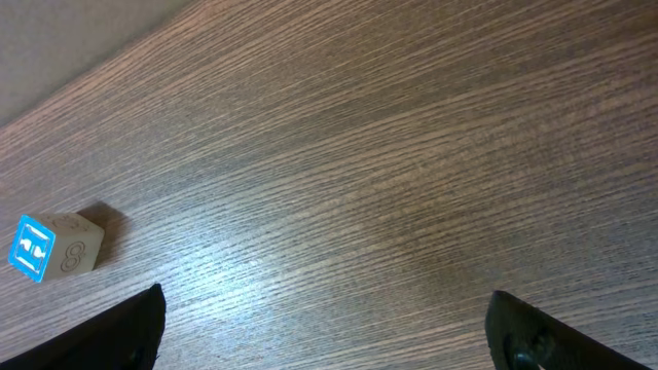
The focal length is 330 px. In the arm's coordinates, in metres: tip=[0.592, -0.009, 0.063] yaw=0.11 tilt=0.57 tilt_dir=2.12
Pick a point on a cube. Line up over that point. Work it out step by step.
Cube: at (53, 252)
Where the gripper would land: (363, 267)
Gap right in the image ~ -0.162 m
Gap up in the image ~ 0.004 m
Image right, in the arm's axes = (cos(yaw), sin(yaw)) = (cos(0.11), sin(0.11)) = (0.994, 0.110)
Image up, in the arm's axes = (-sin(yaw), cos(yaw)) = (-0.110, 0.994)
Move = gap right * image right + gap up * image up = -0.162 * (0.994, 0.110) + 0.004 * (-0.110, 0.994) = (-0.161, -0.014) m
New position = tip + move = (0.592, -0.009) + (-0.161, -0.014) = (0.431, -0.023) m
Length of the move = sqrt((-0.161)**2 + (-0.014)**2) = 0.162 m
Already lined up (within 0.02 m)? 0.162 >= 0.02, so no
